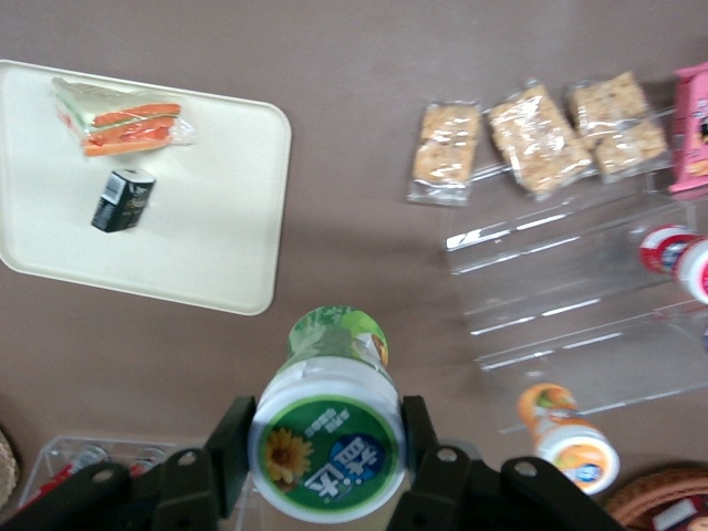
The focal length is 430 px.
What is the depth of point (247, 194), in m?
0.529
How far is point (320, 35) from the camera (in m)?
0.477
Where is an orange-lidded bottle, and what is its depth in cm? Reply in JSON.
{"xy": [570, 441], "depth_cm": 32.4}
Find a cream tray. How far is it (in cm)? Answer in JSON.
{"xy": [211, 237], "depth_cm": 54.8}
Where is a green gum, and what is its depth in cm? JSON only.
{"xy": [329, 425], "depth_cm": 13.6}
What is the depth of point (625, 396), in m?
0.557
